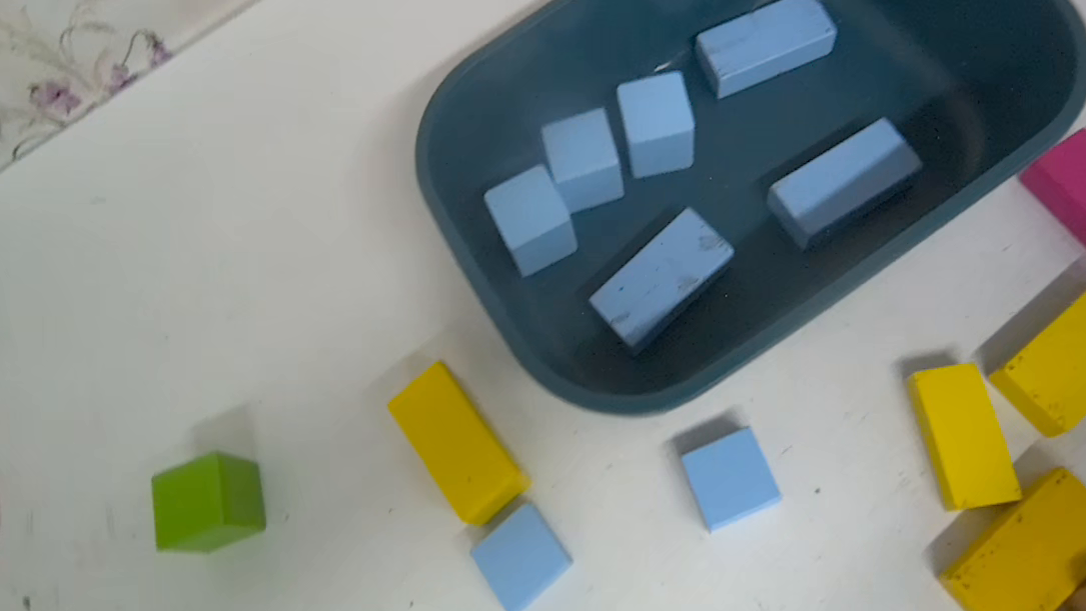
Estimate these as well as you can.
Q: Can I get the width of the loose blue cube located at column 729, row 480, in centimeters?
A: 3.1
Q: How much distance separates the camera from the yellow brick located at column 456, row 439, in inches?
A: 10.5
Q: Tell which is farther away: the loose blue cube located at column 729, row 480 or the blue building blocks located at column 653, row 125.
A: blue building blocks
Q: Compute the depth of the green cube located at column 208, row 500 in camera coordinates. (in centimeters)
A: 27.2
